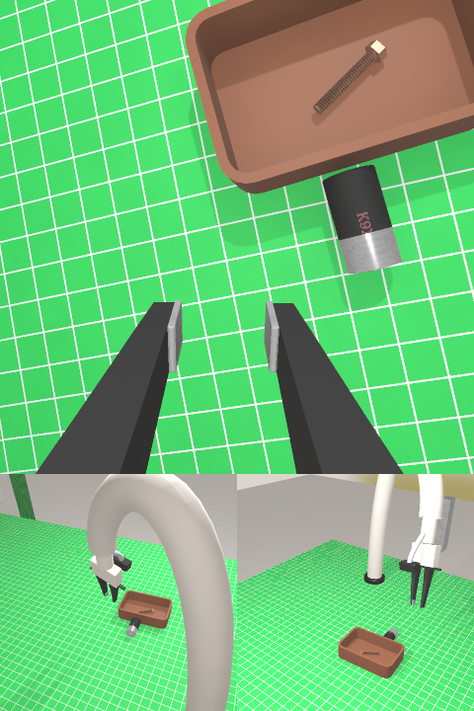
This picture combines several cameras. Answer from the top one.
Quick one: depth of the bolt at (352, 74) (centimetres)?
24.0 cm

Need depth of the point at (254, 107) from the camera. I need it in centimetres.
26.1 cm

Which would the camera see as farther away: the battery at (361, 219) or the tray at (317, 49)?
the tray

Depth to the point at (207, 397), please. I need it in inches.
10.4 in

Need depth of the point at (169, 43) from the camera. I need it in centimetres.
27.6 cm

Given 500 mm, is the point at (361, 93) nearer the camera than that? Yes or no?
yes

